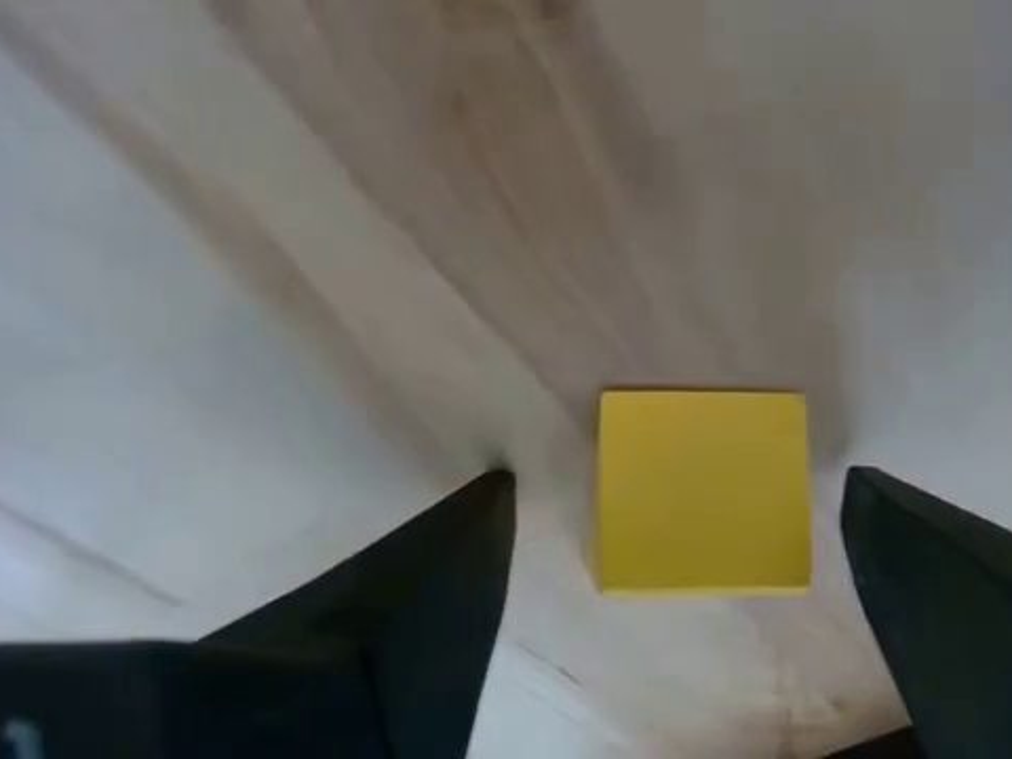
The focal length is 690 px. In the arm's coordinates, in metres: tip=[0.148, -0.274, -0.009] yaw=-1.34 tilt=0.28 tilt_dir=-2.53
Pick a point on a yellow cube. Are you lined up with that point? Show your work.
Yellow cube: pixel (703, 490)
Where the gripper would land: (674, 499)
Gap right in the picture ≈ 0.002 m
Gap up in the picture ≈ 0.010 m
Picture right, in the arm's axes = (cos(yaw), sin(yaw)) = (cos(-1.34), sin(-1.34)) = (0.229, -0.973)
Picture up, in the arm's axes = (-sin(yaw), cos(yaw)) = (0.973, 0.229)
Move = gap right × picture right + gap up × picture up = 0.002 × (0.229, -0.973) + 0.010 × (0.973, 0.229) = (0.010, 0.000) m
New position = tip + move = (0.148, -0.274) + (0.010, 0.000) = (0.158, -0.274) m
Distance to move = √(0.010² + 0.000²) = 0.010 m
Lined up (within 0.02 m)? 0.010 < 0.02, so yes
